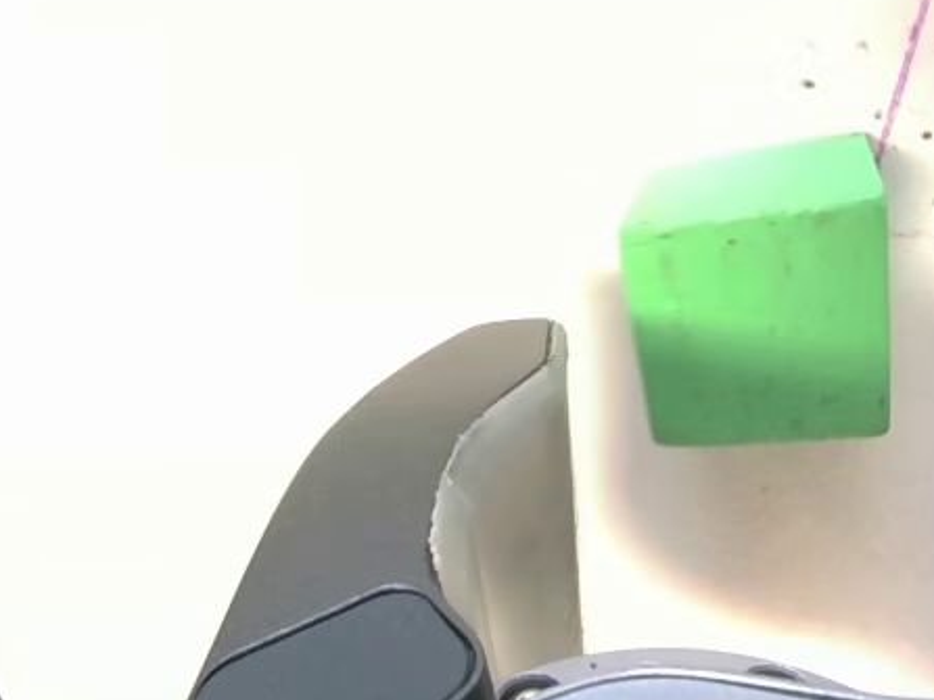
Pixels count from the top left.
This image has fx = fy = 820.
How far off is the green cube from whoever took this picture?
124 millimeters
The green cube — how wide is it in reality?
39 millimeters
